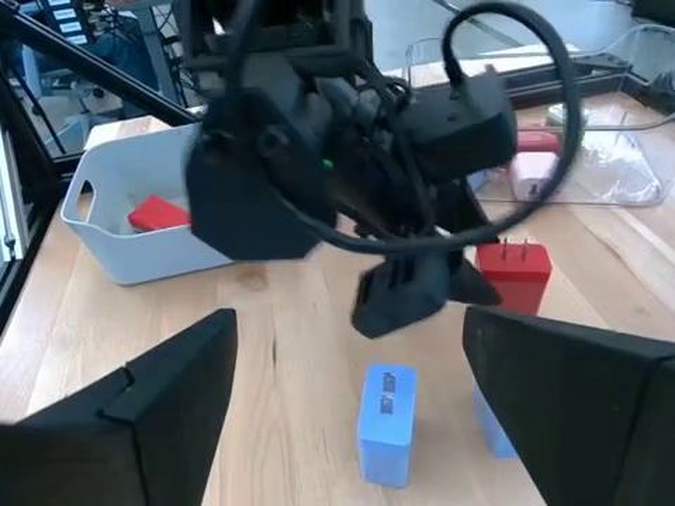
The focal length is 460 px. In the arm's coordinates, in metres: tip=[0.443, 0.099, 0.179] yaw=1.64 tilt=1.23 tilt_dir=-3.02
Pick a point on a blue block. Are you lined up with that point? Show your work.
Blue block: at (388, 405)
Going straight down, the gripper lands: below the picture
Gap right in the picture ≈ 0.009 m
Gap up in the picture ≈ 0.061 m
Picture right, in the arm's axes = (cos(yaw), sin(yaw)) = (cos(1.64), sin(1.64)) = (-0.069, 0.998)
Picture up, in the arm's axes = (-sin(yaw), cos(yaw)) = (-0.998, -0.069)
Move = gap right × picture right + gap up × picture up = 0.009 × (-0.069, 0.998) + 0.061 × (-0.998, -0.069) = (-0.061, 0.005) m
New position = tip + move = (0.443, 0.099) + (-0.061, 0.005) = (0.382, 0.104) m
Length of the move = √((-0.061)² + 0.005²) = 0.061 m
Lined up (within 0.02 m)? 0.061 ≥ 0.02, so no
